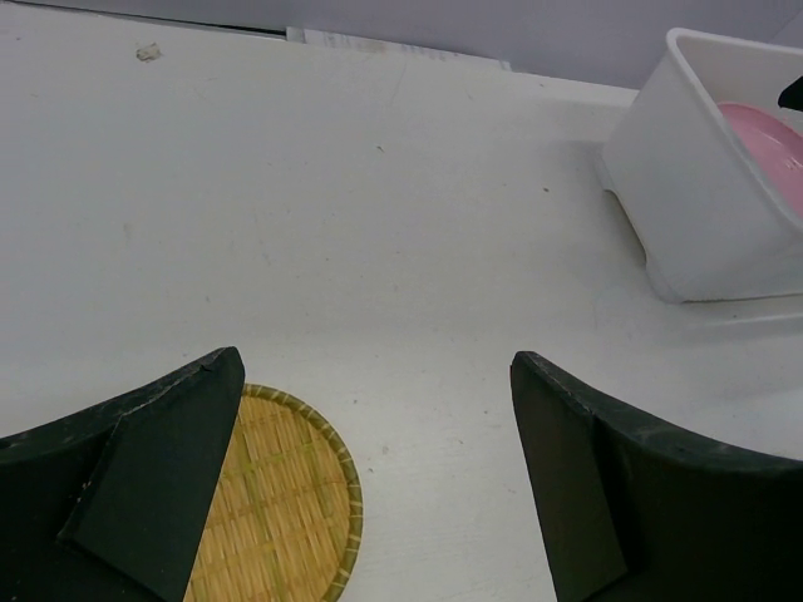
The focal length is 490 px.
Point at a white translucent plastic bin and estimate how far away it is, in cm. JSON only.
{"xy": [720, 235], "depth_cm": 46.3}
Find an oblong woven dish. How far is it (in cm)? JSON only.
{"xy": [282, 532], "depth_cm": 33.3}
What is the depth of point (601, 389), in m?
0.471
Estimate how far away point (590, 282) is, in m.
0.533
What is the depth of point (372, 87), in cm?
59.2
